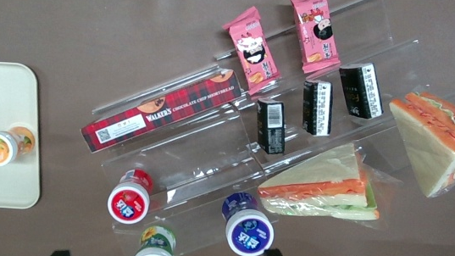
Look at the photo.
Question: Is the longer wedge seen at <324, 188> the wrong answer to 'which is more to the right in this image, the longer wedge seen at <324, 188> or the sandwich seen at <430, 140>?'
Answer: Yes

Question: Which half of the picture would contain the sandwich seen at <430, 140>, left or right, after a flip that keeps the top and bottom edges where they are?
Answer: Left

